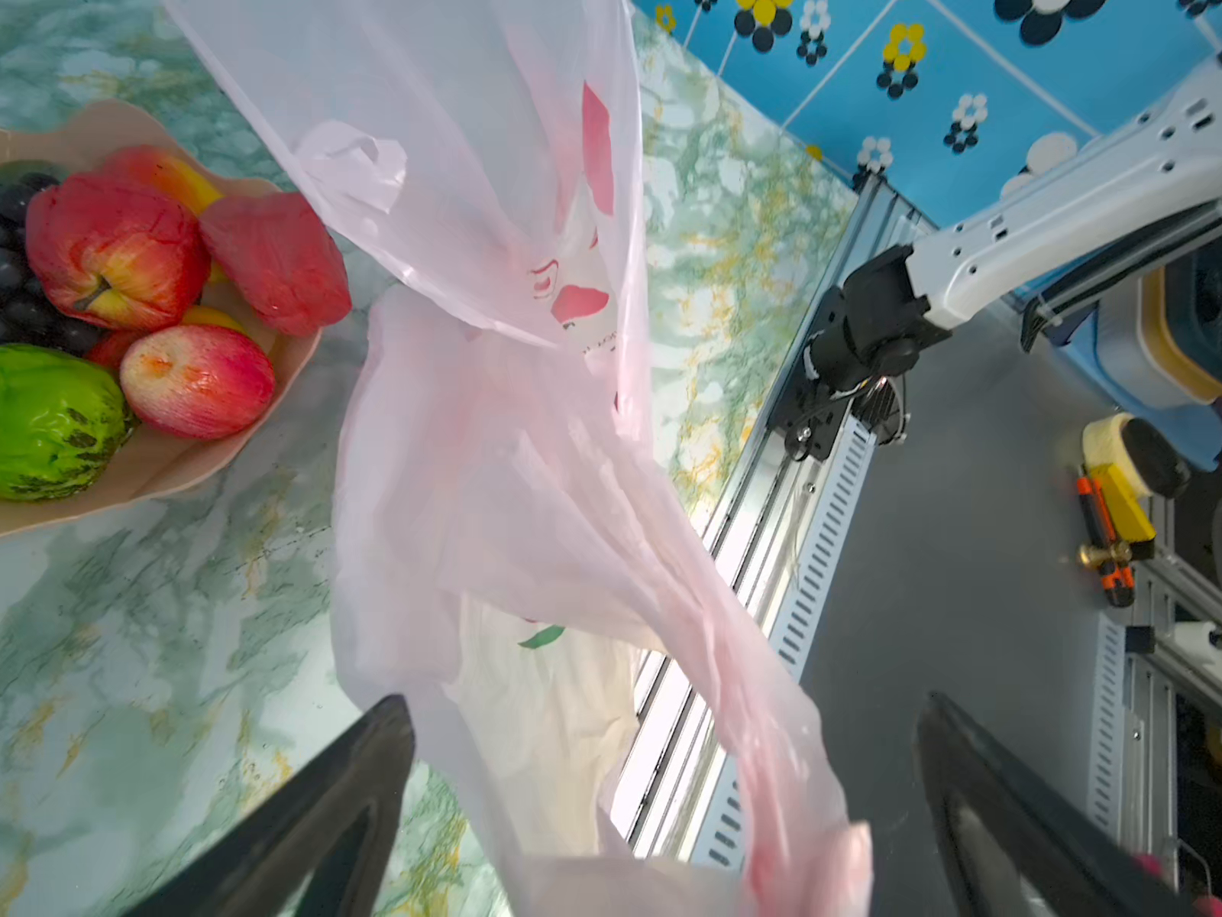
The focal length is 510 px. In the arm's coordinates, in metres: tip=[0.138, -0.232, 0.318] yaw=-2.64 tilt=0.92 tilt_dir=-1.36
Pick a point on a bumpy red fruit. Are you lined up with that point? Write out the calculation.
Bumpy red fruit: at (268, 263)
Where the gripper would land if lowered vertically: (501, 674)
Error right in the picture: about -0.158 m
Error up in the picture: about 0.199 m
Picture right, in the arm's axes = (cos(yaw), sin(yaw)) = (cos(-2.64), sin(-2.64)) = (-0.877, -0.481)
Picture up, in the arm's axes = (-sin(yaw), cos(yaw)) = (0.481, -0.877)
Move = error right * picture right + error up * picture up = -0.158 * (-0.877, -0.481) + 0.199 * (0.481, -0.877) = (0.234, -0.099) m
New position = tip + move = (0.138, -0.232) + (0.234, -0.099) = (0.372, -0.331) m
Length of the move = sqrt(0.234^2 + (-0.099)^2) = 0.254 m
Lined up (within 0.02 m)? 0.254 >= 0.02, so no
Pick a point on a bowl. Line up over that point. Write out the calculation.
Bowl: at (133, 484)
Where the gripper would land if lowered vertically: (501, 674)
Error right in the picture: about -0.209 m
Error up in the picture: about 0.093 m
Picture right, in the arm's axes = (cos(yaw), sin(yaw)) = (cos(-2.64), sin(-2.64)) = (-0.877, -0.481)
Picture up, in the arm's axes = (-sin(yaw), cos(yaw)) = (0.481, -0.877)
Move = error right * picture right + error up * picture up = -0.209 * (-0.877, -0.481) + 0.093 * (0.481, -0.877) = (0.228, 0.019) m
New position = tip + move = (0.138, -0.232) + (0.228, 0.019) = (0.366, -0.213) m
Length of the move = sqrt(0.228^2 + 0.019^2) = 0.229 m
Lined up before moving (within 0.02 m)? 0.229 >= 0.02, so no
